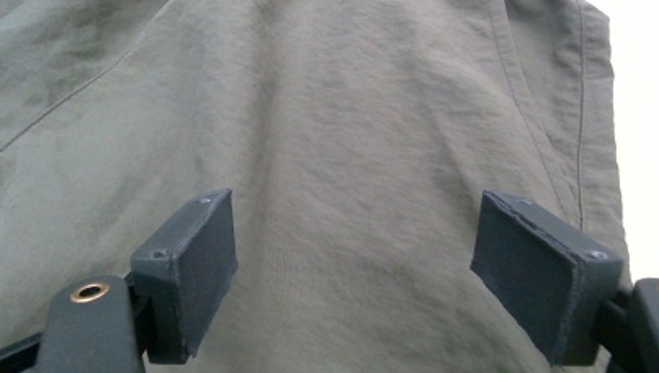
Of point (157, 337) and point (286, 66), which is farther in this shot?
point (286, 66)

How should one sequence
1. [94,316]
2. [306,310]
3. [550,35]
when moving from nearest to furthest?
[94,316] → [306,310] → [550,35]

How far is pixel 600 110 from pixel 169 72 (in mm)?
207

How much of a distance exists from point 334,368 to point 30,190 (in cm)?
14.7

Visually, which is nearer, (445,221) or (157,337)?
(157,337)

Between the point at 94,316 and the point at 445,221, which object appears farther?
the point at 445,221

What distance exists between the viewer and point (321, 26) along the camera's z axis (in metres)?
0.197

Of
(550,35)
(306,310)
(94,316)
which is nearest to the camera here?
(94,316)

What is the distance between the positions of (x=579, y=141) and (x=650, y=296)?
0.116 metres

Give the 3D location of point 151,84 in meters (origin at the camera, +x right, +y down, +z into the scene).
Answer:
(-0.090, -0.052, 0.178)

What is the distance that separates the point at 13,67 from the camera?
0.171 metres

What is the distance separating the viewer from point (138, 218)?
0.478ft

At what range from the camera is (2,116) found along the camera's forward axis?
165 millimetres

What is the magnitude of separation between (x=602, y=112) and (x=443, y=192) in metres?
0.085

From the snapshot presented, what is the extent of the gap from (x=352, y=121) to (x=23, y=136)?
0.502 feet

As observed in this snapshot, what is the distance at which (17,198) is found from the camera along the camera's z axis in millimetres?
148

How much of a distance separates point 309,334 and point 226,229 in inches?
2.20

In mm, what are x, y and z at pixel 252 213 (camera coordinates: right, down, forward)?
(-32, 11, 145)

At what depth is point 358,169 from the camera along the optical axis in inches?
6.18

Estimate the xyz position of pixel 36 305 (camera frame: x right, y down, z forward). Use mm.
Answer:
(-108, 44, 128)

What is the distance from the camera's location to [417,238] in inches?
5.56

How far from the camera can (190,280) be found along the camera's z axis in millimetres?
73

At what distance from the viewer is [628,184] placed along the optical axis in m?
0.148
